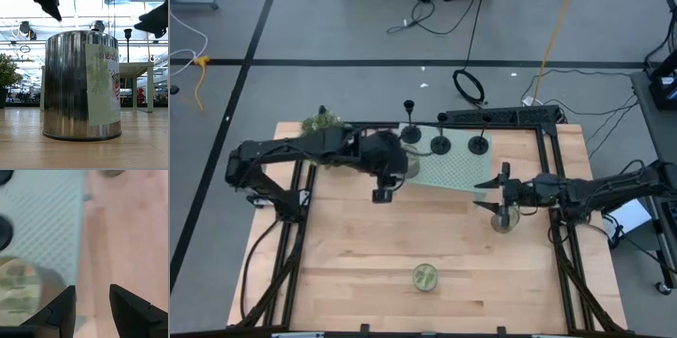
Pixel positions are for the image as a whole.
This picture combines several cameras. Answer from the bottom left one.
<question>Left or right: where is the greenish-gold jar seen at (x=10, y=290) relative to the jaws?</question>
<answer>That's left.</answer>
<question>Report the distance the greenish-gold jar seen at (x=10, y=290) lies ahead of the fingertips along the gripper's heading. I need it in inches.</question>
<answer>Estimated 1.7in.</answer>
